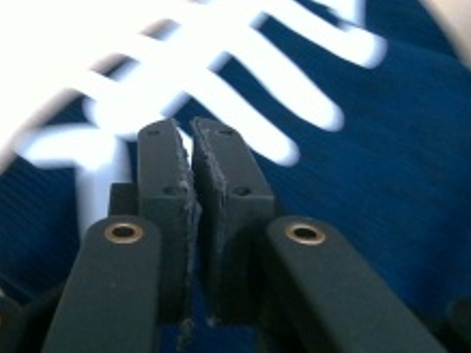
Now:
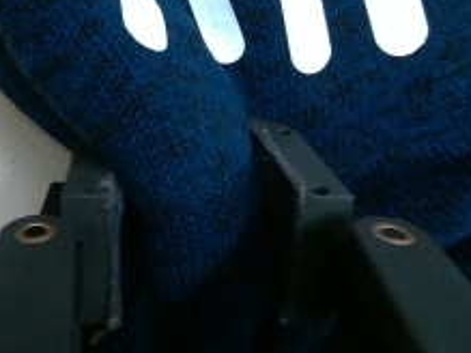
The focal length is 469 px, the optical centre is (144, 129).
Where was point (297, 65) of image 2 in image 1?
hidden
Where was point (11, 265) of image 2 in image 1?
on the gripper
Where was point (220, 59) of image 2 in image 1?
hidden
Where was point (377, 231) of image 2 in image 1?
on the gripper
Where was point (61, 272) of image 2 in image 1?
on the gripper
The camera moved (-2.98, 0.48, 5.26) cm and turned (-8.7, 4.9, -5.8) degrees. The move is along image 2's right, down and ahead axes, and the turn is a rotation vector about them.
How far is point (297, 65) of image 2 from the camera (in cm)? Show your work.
Same point in image 1: hidden, so can't triangulate
Estimated depth ≈ 10.5 cm
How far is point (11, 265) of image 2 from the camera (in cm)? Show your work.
Same point in image 1: it moves with the camera, so can't triangulate
Estimated depth ≈ 6.2 cm
